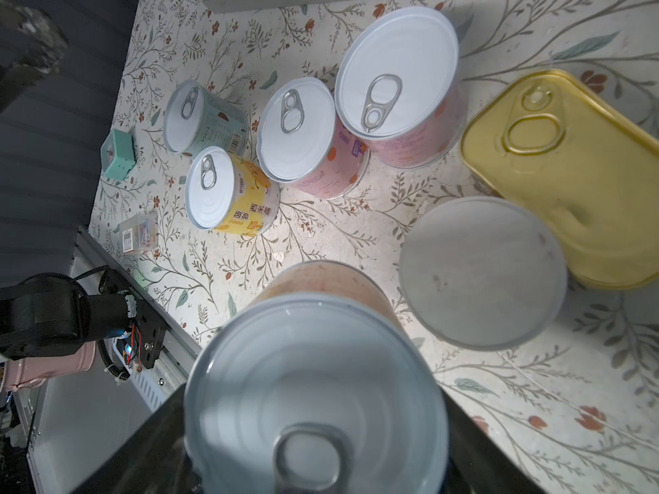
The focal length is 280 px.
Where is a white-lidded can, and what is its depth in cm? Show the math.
Position in the image: (398, 95)
Edge pixels: (334, 97), (460, 81)
Span in the image = sqrt((460 - 334)^2 + (97 - 81)^2) = 127 px
Actual span ≈ 7.6 cm
Depth = focal length * actual span / span in the image = 280 * 7.6 / 127 = 16.8 cm
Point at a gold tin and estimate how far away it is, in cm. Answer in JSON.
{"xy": [626, 203], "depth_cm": 11.8}
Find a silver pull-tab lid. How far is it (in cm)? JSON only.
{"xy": [376, 110], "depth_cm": 17.3}
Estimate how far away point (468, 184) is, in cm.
19.4
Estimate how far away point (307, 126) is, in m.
0.204
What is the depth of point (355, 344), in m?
0.073
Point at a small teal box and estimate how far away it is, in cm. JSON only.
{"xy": [118, 161], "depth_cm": 46.9}
